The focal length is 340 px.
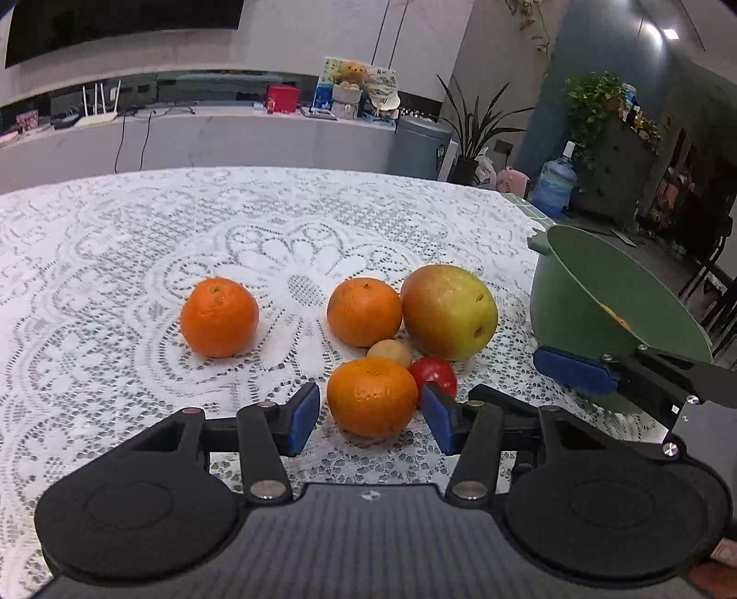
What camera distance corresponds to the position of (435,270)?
0.21 metres

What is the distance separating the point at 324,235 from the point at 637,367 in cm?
28.3

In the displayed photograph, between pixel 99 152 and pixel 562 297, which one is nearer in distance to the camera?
pixel 562 297

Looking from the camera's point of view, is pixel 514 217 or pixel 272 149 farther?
pixel 272 149

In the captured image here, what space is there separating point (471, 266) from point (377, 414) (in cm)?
24.0

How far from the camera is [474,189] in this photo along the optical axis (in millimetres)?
590

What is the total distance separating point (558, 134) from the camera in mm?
2144

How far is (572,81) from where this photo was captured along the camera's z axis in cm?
177.4

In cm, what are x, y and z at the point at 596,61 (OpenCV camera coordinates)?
(179.0, -194.4, 173.3)

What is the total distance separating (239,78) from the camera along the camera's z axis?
50.73 inches

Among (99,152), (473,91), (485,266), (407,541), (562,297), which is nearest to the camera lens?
(407,541)

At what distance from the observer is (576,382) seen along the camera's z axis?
0.551 feet

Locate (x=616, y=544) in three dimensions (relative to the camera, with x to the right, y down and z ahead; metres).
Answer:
(0.042, 0.040, 0.036)

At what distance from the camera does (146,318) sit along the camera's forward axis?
19.3 cm

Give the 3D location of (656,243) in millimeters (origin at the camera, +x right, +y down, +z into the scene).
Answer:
(3656, -814, 3201)

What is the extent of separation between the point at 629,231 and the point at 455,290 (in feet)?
12.89

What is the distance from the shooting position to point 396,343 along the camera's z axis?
20.1 cm

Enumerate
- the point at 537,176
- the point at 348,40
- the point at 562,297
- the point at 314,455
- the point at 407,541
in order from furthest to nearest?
the point at 537,176
the point at 348,40
the point at 562,297
the point at 314,455
the point at 407,541

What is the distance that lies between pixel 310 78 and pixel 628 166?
9.117 ft

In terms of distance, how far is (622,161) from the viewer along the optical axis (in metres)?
2.19

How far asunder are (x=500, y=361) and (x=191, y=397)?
211 mm

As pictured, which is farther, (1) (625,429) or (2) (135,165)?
(2) (135,165)

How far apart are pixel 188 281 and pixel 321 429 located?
0.15 metres
